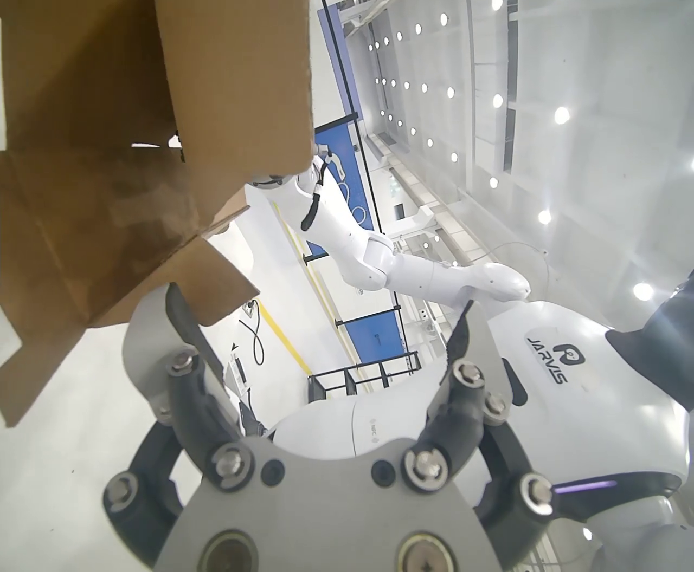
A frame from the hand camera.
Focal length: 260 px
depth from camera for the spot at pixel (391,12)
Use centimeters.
521.5
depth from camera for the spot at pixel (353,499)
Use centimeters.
5.3
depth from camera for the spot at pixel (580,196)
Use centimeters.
328.8
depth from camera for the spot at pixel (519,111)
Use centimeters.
370.2
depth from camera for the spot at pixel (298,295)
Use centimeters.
307.7
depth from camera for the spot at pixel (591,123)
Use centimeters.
280.9
